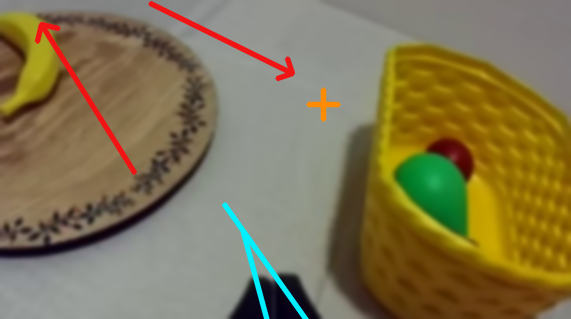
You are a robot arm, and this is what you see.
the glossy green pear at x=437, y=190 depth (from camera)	32.8 cm
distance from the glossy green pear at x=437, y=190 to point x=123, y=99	26.6 cm
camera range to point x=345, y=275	31.9 cm
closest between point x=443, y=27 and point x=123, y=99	Point x=123, y=99
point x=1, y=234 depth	26.3 cm
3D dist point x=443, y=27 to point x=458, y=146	27.2 cm
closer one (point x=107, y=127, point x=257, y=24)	Point x=107, y=127
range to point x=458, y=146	38.8 cm
